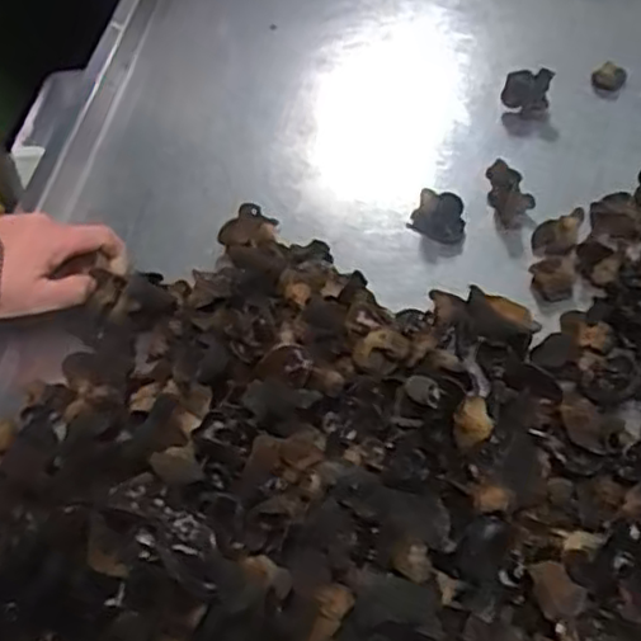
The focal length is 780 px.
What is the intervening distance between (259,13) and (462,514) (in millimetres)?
1156

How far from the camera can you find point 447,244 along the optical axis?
2.116 ft

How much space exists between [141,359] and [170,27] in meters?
1.017

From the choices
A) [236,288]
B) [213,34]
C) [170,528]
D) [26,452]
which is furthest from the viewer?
[213,34]

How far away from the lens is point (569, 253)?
615 mm

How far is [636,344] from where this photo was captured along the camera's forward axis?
53.9 cm

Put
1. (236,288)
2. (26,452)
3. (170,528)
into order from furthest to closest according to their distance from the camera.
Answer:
(236,288)
(26,452)
(170,528)

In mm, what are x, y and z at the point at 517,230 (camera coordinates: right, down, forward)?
(163, -75, 654)

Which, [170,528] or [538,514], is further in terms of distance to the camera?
[538,514]

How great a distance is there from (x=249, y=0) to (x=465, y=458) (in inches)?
45.19

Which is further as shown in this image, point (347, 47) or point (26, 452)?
point (347, 47)

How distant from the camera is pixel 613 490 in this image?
457mm

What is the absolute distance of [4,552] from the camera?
444mm

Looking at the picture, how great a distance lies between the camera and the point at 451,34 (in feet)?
3.041

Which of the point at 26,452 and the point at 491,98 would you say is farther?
the point at 491,98

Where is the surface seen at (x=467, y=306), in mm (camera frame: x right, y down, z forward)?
(104, -10, 561)

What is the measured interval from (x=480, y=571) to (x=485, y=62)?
61.7cm

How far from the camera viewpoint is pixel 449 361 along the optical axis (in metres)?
0.515

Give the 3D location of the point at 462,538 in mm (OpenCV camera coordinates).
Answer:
(75, 116, 419)

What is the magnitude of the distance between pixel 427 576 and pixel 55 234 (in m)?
0.367

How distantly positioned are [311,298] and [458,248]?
0.493ft

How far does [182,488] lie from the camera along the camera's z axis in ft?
1.408

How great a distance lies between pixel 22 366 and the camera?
58.6 cm
